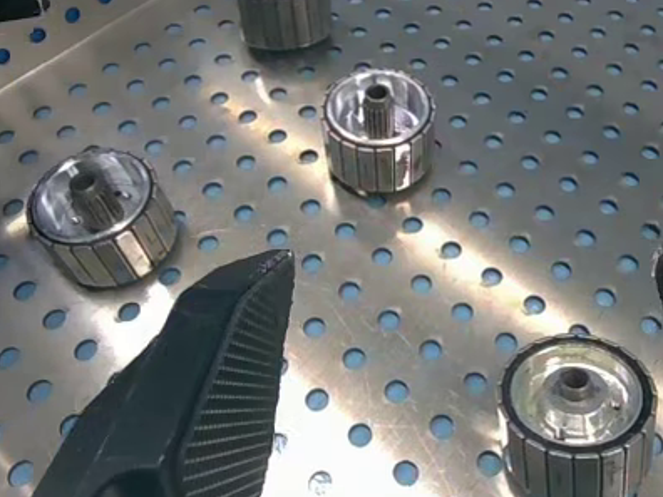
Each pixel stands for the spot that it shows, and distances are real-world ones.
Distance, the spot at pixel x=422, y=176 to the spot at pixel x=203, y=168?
7.8 cm
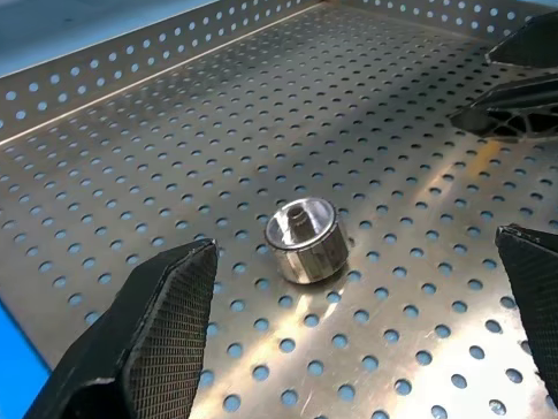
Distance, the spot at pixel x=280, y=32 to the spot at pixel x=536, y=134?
28.7 cm
